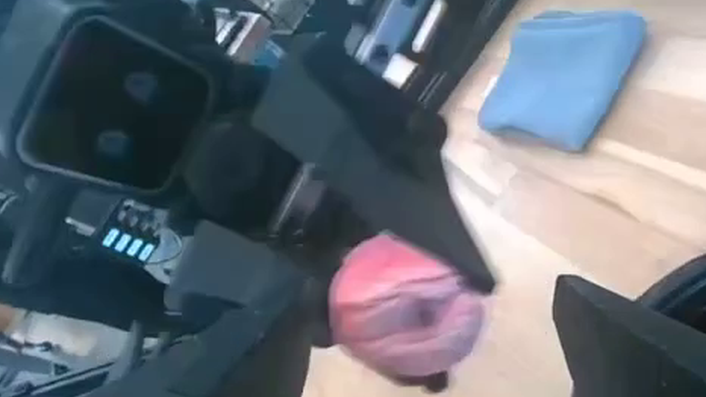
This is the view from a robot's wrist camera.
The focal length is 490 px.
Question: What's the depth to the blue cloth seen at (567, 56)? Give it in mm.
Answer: 420 millimetres

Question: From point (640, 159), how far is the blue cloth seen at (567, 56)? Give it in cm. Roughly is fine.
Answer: 13 centimetres

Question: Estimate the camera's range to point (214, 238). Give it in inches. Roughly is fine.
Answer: 6 inches

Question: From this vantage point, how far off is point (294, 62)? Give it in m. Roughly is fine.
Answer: 0.14 metres

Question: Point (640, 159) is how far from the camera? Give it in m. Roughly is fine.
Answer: 0.34 metres

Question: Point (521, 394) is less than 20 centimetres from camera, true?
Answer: No

